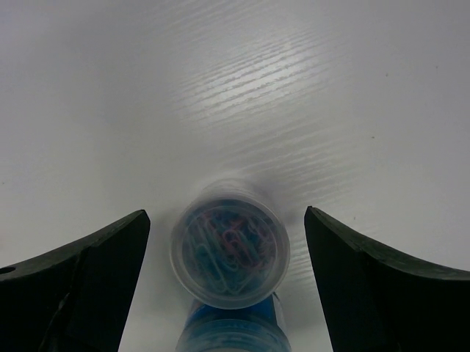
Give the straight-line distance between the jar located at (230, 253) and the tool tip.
approx. 1.9 cm
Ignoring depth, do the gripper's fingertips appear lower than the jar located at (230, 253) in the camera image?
no
